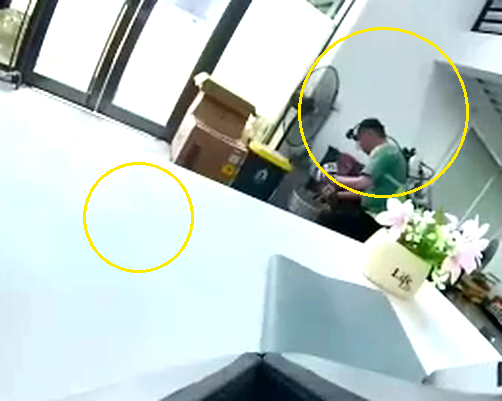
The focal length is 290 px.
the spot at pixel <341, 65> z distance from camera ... 2.77 m
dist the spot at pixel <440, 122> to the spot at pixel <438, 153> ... 0.46 m
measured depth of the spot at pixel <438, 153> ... 3.61 m
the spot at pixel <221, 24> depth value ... 2.59 m
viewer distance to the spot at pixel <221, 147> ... 2.29 m
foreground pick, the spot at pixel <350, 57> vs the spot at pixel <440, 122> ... The spot at pixel <350, 57>
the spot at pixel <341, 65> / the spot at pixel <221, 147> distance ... 1.55 m
